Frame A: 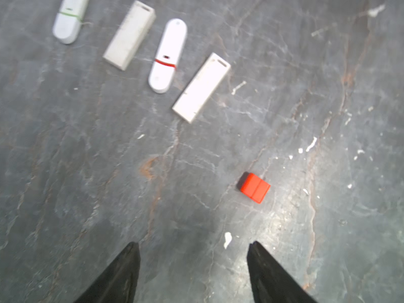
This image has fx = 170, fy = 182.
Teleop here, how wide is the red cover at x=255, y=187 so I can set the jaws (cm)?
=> 1.8 centimeters
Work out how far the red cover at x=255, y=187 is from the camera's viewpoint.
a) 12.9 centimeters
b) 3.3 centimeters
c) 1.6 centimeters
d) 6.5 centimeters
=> a) 12.9 centimeters
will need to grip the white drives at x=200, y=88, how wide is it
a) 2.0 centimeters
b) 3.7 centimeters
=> a) 2.0 centimeters
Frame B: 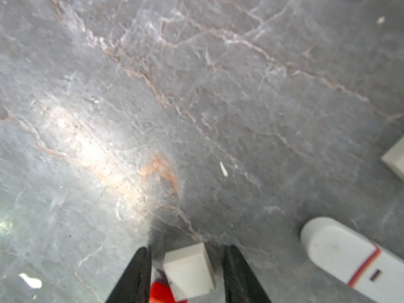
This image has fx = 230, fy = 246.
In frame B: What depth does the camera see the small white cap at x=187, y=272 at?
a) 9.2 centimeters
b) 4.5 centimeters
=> a) 9.2 centimeters
